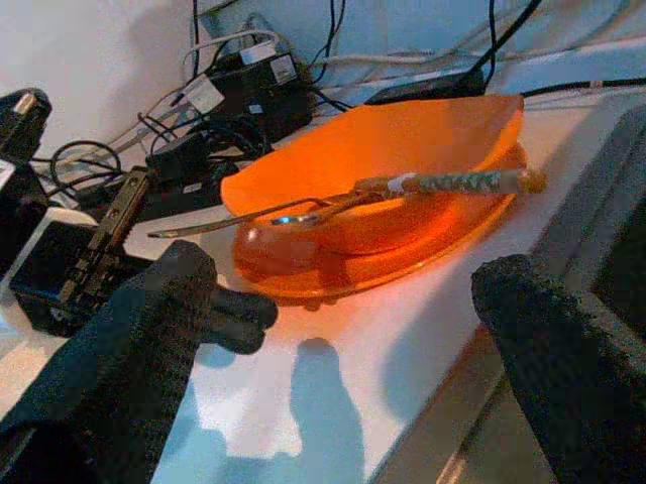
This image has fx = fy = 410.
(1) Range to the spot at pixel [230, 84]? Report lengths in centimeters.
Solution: About 58.6 centimeters
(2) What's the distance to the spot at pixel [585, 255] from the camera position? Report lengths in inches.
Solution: About 8.5 inches
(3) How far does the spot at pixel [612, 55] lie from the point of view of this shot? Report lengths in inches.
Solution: About 14.5 inches
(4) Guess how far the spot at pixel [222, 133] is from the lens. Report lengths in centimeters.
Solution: About 55.7 centimeters
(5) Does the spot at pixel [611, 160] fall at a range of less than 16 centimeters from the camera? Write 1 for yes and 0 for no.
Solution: 0
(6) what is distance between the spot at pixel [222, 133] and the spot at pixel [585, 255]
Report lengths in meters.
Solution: About 0.467 meters
